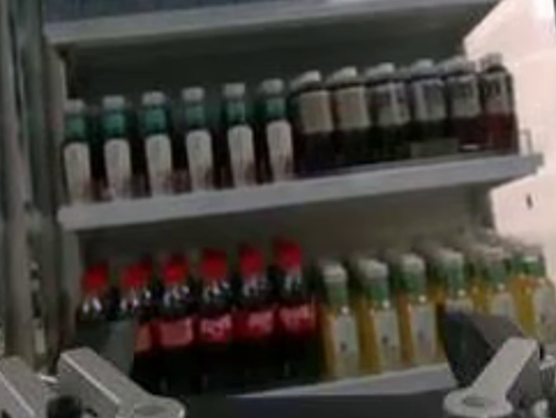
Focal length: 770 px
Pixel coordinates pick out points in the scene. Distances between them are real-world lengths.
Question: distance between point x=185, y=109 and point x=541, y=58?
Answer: roughly 0.96 metres

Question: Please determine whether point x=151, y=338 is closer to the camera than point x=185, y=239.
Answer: yes

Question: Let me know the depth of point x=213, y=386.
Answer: roughly 1.34 metres

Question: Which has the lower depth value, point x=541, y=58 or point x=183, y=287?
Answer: point x=183, y=287

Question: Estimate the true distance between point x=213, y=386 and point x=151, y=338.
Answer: roughly 0.14 metres

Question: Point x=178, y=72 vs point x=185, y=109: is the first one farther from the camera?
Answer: yes

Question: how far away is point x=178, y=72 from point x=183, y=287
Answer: roughly 0.52 metres

